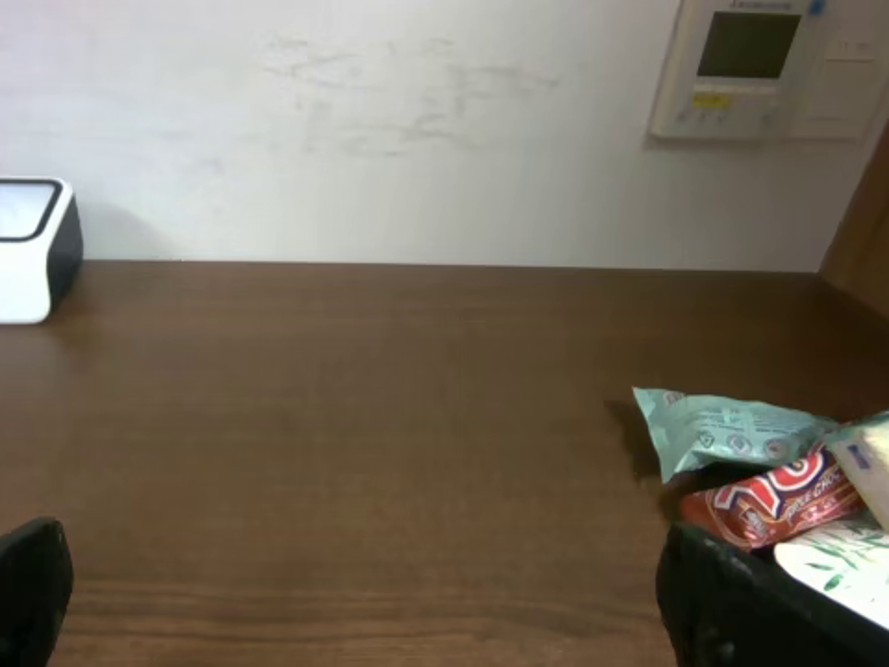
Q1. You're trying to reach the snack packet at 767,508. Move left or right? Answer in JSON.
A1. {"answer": "right"}

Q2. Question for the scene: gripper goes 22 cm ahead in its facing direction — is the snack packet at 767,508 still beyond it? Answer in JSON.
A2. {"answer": false}

